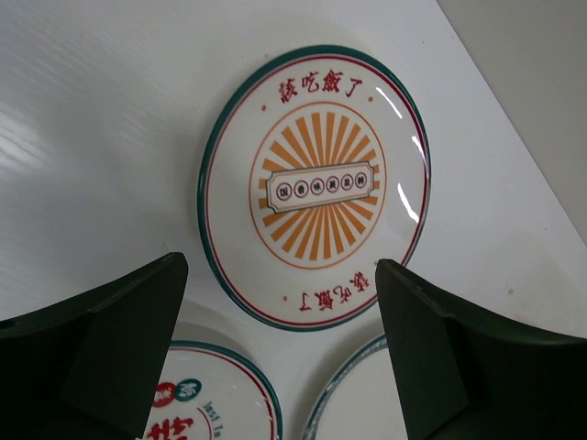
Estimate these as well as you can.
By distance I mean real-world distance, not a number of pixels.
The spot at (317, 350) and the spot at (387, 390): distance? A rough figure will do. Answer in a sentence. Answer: I'd say 11 centimetres.
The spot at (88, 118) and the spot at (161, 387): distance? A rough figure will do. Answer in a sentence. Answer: I'd say 17 centimetres.
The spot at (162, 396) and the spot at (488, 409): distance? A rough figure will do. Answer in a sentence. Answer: I'd say 22 centimetres.
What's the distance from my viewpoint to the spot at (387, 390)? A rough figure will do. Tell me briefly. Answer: About 35 centimetres from the camera.
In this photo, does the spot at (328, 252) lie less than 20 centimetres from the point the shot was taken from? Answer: No
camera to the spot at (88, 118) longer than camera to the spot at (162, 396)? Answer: No
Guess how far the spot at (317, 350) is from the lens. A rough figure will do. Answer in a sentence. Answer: That's 30 centimetres.
